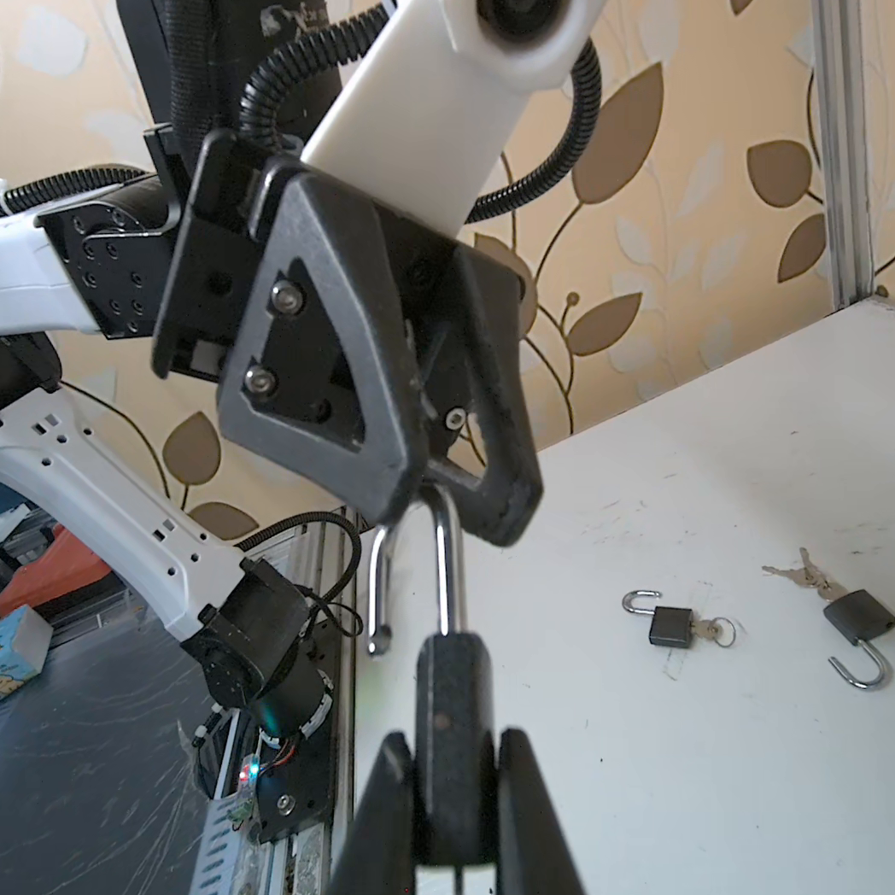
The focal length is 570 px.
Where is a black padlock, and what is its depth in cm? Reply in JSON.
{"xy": [450, 701], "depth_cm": 8.9}
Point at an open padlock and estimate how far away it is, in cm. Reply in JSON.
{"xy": [860, 619], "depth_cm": 39.2}
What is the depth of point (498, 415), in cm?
13.1
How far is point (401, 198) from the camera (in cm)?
15.5
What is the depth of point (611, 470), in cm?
64.5
